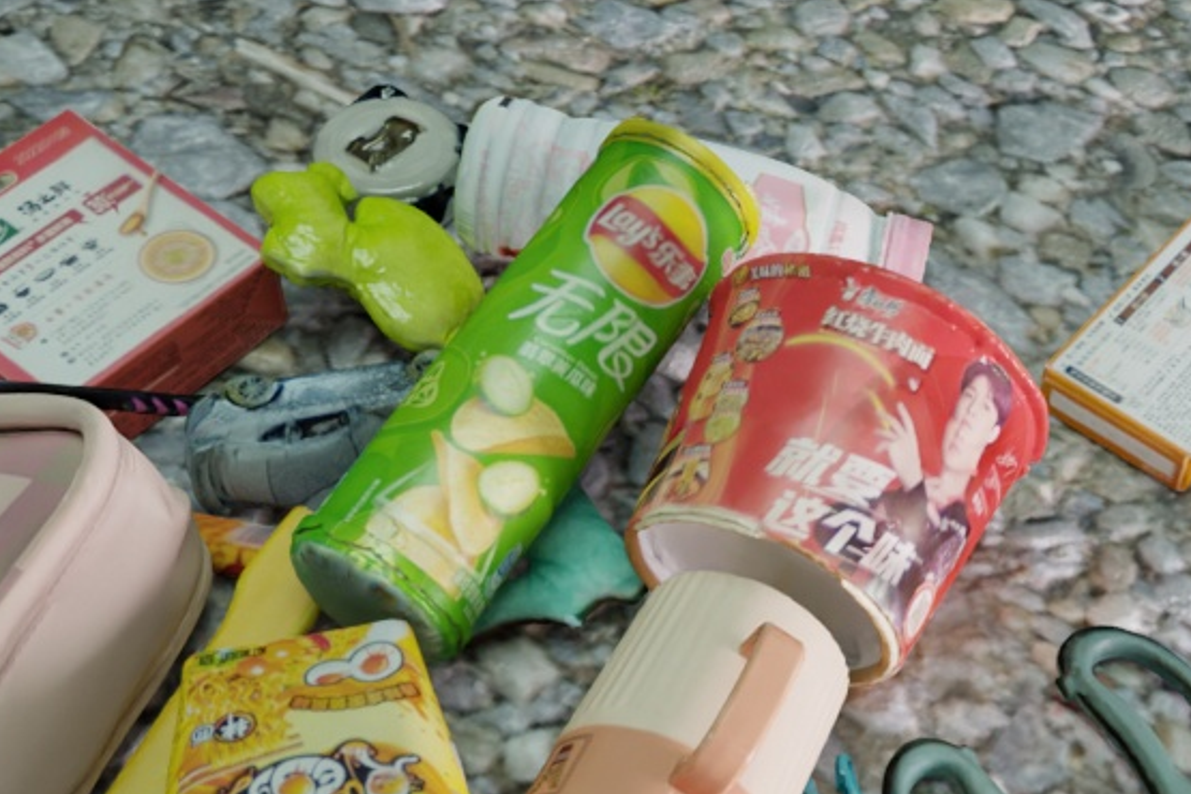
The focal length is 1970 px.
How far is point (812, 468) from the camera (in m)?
0.658
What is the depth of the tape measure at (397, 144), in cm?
86.3
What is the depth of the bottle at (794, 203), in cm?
83.5
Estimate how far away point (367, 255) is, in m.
0.793
